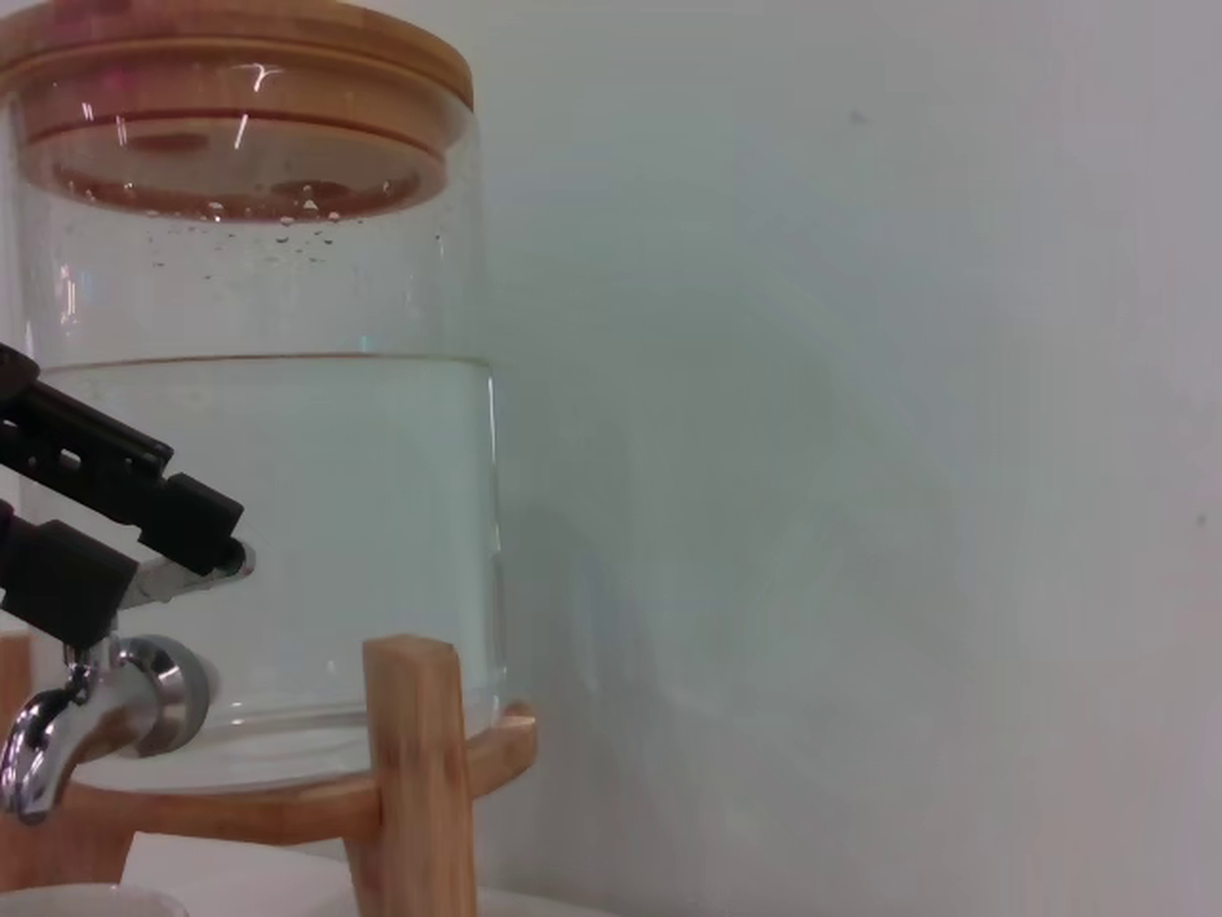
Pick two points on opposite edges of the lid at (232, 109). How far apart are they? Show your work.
Physical size ≈ 13.1 cm
Edge pixels: (16, 109), (466, 109)
Apparent size = 466 - 16 = 450 px
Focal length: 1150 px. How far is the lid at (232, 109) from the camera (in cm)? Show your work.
Depth = focal length × physical size / apparent size = 1150 × 13.1 / 450 = 33.5 cm
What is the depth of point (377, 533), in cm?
34.5
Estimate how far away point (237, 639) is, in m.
0.33
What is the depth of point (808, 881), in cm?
45.5
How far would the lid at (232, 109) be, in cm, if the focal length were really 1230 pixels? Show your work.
Depth = focal length × physical size / apparent size = 1230 × 13.1 / 450 = 35.8 cm
